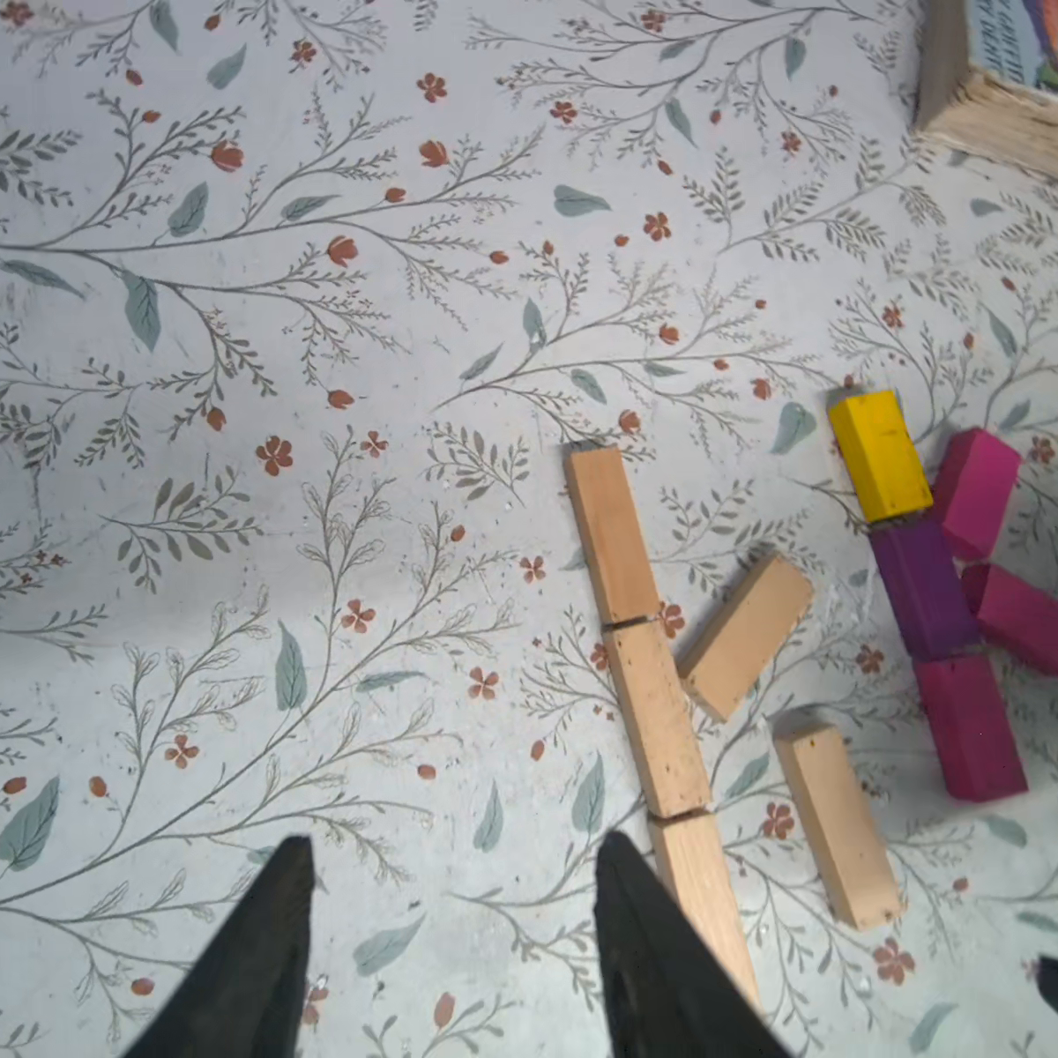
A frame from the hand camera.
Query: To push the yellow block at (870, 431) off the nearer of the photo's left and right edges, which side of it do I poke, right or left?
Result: Left.
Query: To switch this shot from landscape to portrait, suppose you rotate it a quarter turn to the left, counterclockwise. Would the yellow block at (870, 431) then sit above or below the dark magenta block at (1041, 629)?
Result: Below.
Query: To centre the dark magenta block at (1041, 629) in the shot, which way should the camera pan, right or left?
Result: Right.
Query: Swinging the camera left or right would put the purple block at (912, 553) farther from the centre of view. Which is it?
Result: Left.
